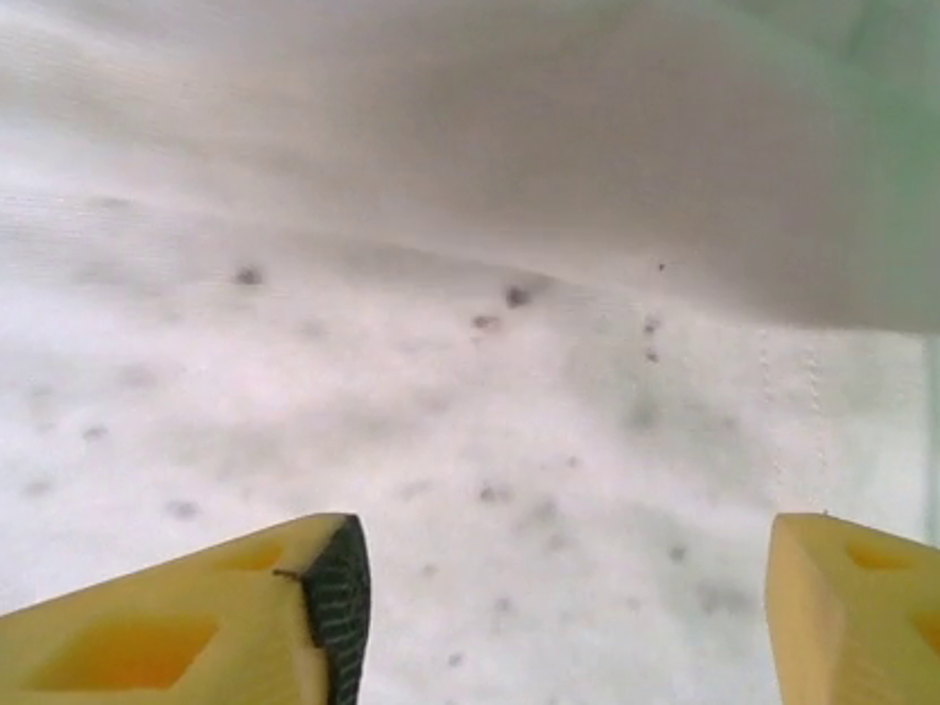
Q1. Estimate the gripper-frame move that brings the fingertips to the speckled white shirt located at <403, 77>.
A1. left 0.018 m; up 0.043 m; forward 0.030 m

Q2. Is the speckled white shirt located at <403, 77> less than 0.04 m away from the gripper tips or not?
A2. no

